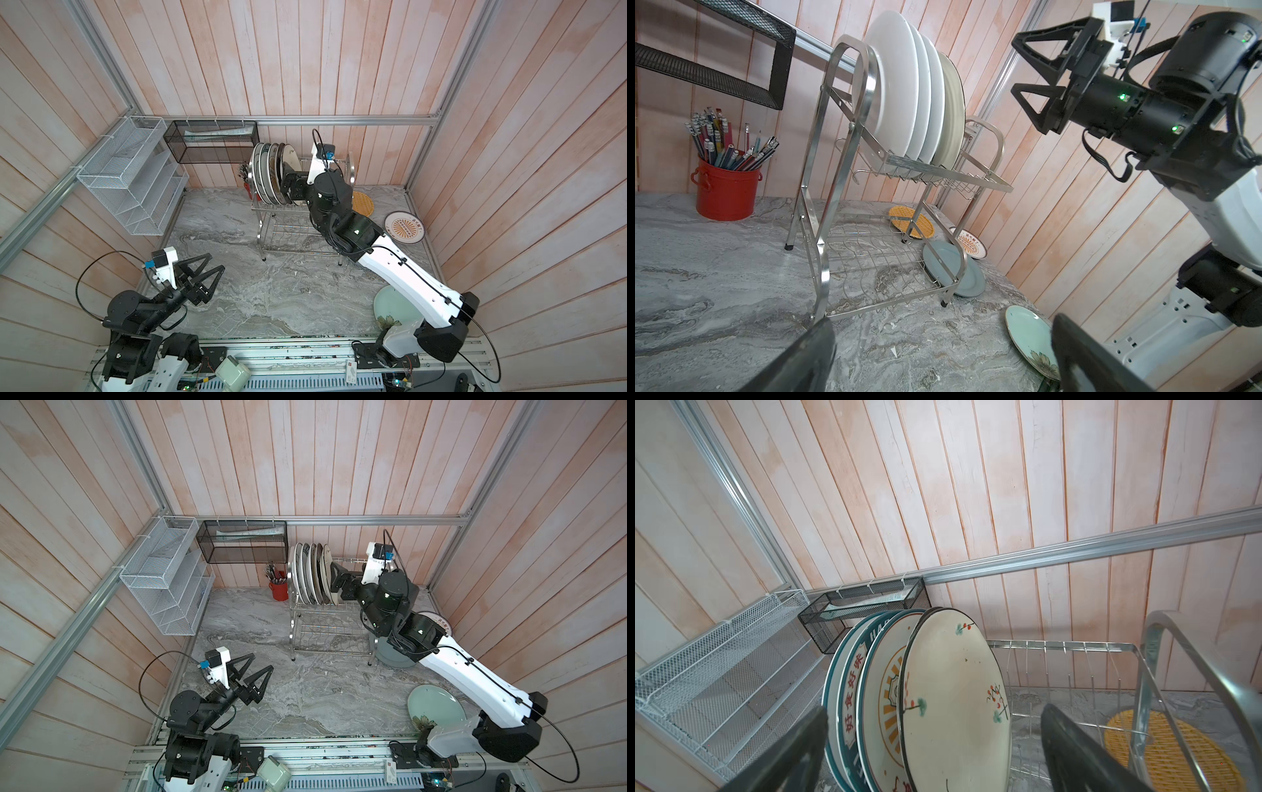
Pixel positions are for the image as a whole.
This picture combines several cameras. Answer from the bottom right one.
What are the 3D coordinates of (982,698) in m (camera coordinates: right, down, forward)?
(0.062, 0.126, 0.277)

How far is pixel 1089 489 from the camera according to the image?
0.411 metres

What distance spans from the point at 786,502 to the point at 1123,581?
84.6 cm

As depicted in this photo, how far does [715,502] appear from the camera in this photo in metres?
0.566

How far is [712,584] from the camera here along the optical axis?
1.788 ft

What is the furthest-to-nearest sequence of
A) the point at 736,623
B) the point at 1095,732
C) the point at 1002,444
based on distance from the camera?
the point at 736,623 > the point at 1095,732 > the point at 1002,444

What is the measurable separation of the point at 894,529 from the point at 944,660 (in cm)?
39.9

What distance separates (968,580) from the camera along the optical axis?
567mm

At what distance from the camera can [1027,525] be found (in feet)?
1.541

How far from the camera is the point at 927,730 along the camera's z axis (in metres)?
0.199

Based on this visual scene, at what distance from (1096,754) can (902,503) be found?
0.537 metres

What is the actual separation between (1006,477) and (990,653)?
333 millimetres

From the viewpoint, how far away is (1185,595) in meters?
0.441

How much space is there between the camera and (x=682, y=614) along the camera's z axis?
19.35 inches

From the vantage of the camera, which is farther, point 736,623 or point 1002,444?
point 736,623

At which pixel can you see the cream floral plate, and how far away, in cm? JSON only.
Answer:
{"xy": [953, 706], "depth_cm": 23.9}

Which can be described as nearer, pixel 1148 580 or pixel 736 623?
pixel 1148 580

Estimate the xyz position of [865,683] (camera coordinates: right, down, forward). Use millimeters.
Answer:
(-61, 78, 200)
